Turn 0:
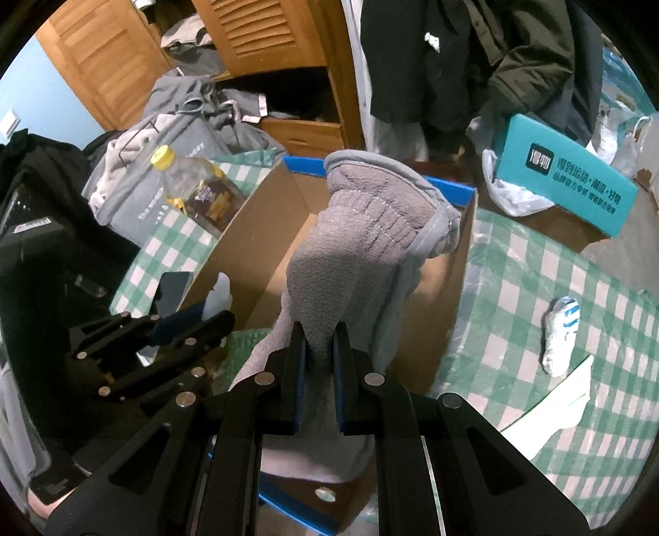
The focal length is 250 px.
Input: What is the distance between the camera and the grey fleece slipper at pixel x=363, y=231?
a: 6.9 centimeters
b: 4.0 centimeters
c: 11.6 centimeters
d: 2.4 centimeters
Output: c: 11.6 centimeters
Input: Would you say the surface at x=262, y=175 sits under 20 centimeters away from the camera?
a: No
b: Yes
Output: a: No
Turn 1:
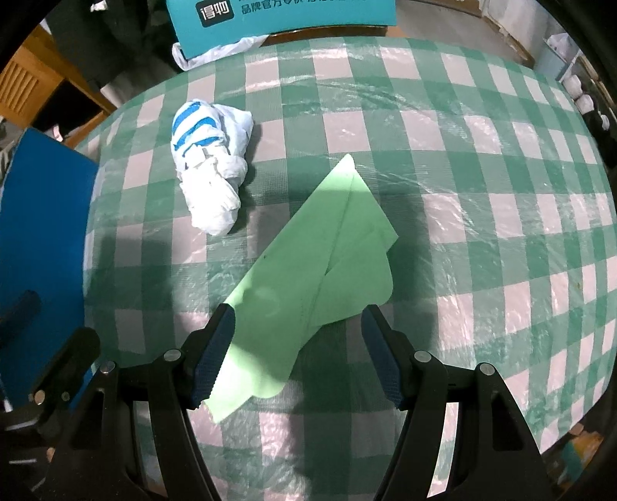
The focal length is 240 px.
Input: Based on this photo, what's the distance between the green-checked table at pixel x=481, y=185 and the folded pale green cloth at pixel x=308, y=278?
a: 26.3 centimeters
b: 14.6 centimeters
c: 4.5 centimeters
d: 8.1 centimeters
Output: b: 14.6 centimeters
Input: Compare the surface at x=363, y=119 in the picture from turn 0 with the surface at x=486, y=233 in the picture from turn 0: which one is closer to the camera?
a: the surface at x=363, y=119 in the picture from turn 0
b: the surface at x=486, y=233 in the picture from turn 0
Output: b: the surface at x=486, y=233 in the picture from turn 0
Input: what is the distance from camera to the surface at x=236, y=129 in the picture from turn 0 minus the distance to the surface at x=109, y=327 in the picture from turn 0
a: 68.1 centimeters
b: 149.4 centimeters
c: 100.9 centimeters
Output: a: 68.1 centimeters
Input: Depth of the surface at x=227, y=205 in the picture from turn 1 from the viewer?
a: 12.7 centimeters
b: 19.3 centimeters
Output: a: 12.7 centimeters
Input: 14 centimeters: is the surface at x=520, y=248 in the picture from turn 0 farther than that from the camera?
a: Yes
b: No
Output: a: Yes
